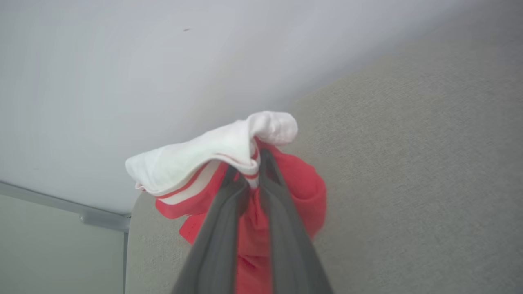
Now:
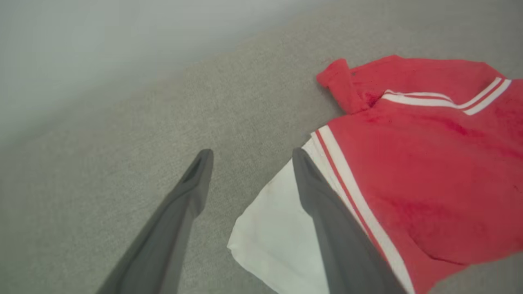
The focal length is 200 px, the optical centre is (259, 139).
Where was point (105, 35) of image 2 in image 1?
[251, 82]
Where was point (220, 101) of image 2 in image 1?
[336, 110]
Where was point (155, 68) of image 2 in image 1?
[273, 103]
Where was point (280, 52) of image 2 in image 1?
[376, 76]
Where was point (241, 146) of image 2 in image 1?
[358, 135]
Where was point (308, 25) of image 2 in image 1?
[394, 56]
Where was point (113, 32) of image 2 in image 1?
[256, 80]
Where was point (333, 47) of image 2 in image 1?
[419, 67]
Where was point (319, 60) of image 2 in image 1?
[408, 77]
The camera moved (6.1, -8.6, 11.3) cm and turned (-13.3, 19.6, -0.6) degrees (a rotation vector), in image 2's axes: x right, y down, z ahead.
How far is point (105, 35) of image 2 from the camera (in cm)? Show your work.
Match in image 1: (251, 82)
Lens distortion: too large to triangulate
Depth by eye ≈ 28.7 cm
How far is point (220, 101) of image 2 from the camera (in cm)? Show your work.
Match in image 1: (336, 110)
Lens distortion: small
Without the rotation = (336, 110) rotated by (13.3, -19.6, 0.6) degrees = (267, 64)
Parallax in x = 267 − 220 = 47 px
Pixels from centre = 267 − 259 = 8 px
Depth = (focal length × move right − pixels from centre × move ahead) / parallax = (200 × 6.1 − 8 × 11.3) / 47 = (1220 − 90.4) / 47 = 1129.6 / 47 = 24.0 cm
